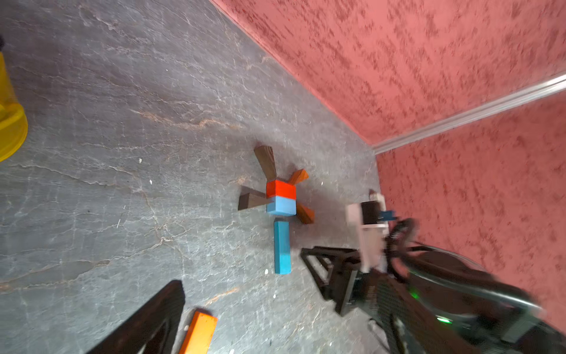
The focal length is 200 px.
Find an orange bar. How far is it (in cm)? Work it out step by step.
Location: (203, 325)
Endpoints: (187, 332), (211, 341)
Span in pixels = √((211 − 187)² + (341 − 332)²) = 26 px
Real span ≈ 3.2 cm
Depth = focal length × real span ÷ span in pixels = 200 × 3.2 ÷ 26 = 24.6 cm
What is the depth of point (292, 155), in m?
0.497
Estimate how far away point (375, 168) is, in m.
0.907
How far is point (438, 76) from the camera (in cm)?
61.4
